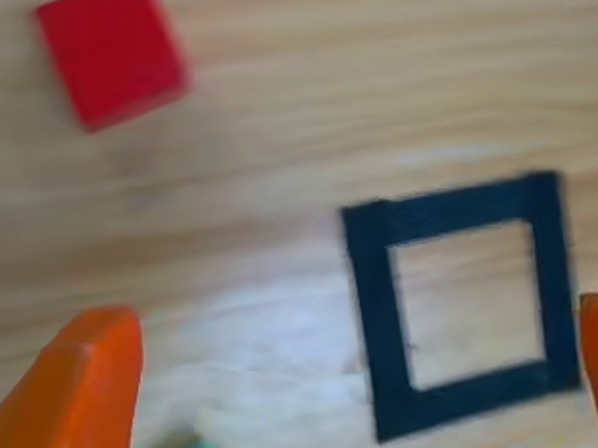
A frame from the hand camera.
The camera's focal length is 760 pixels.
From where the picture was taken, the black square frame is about three hundred fifteen millimetres away.
